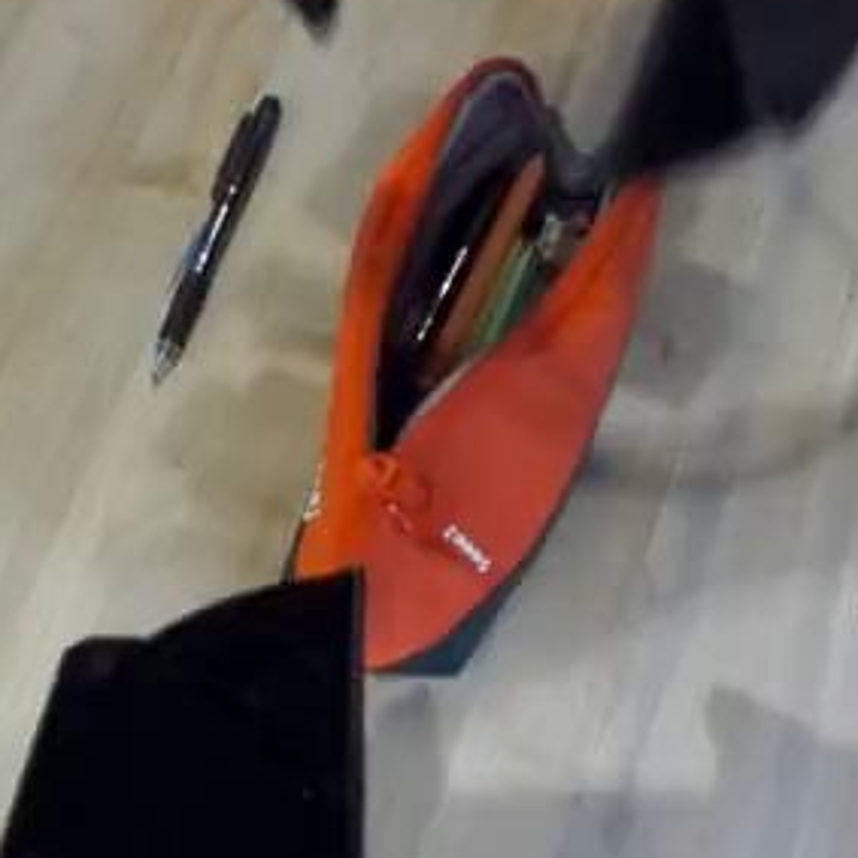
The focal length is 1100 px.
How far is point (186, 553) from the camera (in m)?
0.445
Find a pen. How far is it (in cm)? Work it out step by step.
Location: (250, 140)
Edges: (152, 383), (271, 94)
Size in pixels = √((271 - 152)² + (383 - 94)²) = 313 px
Real size ≈ 14.5 cm
Depth = focal length · real size / size in pixels = 1100 · 14.5 / 313 = 51.0 cm
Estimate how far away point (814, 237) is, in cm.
45.6
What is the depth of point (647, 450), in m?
0.435
